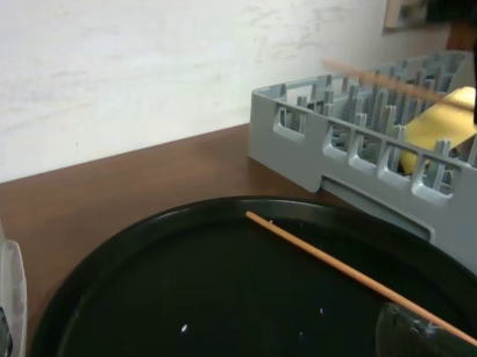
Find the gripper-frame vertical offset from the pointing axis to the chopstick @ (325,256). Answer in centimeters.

14.2 cm down

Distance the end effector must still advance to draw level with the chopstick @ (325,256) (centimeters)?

22.8 cm

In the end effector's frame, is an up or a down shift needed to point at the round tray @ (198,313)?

down

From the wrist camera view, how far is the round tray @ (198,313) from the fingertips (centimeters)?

23.8 cm

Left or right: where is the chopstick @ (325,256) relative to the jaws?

right

